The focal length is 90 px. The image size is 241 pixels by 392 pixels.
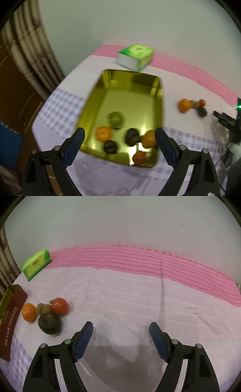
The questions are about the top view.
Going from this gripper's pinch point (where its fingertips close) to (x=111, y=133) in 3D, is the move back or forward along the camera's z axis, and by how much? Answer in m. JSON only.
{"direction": "forward", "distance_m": 0.069}

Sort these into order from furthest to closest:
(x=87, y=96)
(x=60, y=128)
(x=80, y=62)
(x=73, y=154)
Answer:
(x=80, y=62) → (x=87, y=96) → (x=60, y=128) → (x=73, y=154)

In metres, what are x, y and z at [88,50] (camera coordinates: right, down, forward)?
(-0.234, -0.386, 0.596)

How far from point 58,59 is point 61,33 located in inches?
14.53

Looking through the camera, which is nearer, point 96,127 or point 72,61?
point 96,127

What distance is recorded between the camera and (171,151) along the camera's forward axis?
2.55 inches

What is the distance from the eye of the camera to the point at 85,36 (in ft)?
1.623

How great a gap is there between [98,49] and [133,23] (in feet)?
0.831

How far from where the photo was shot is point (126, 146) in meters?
0.197

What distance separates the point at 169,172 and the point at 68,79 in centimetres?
45.8

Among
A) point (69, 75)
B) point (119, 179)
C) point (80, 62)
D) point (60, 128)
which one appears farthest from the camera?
point (80, 62)

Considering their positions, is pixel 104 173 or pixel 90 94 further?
pixel 90 94

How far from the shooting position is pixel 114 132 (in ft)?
0.712

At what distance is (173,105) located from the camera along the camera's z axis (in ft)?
0.829

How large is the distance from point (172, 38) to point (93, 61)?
415 mm

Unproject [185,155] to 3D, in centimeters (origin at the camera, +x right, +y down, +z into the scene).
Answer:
(5.4, 4.4, 5.3)

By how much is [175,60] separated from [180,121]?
0.360 m

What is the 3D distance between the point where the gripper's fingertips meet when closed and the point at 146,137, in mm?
82

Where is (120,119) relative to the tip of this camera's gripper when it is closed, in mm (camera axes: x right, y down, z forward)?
(2, 4, 77)

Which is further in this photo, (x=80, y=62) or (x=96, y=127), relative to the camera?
(x=80, y=62)

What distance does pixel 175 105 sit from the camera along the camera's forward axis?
0.826ft

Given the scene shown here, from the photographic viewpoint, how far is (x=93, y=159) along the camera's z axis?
0.592 ft

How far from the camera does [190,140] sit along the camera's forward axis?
7.38 inches

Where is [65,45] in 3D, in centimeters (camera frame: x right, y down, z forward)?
(-48.9, -50.8, 60.3)

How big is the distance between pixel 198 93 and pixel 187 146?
227 millimetres

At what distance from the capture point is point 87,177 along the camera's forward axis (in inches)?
6.05

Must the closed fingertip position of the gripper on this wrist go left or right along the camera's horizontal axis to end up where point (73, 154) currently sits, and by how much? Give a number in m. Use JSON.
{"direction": "left", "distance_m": 0.045}
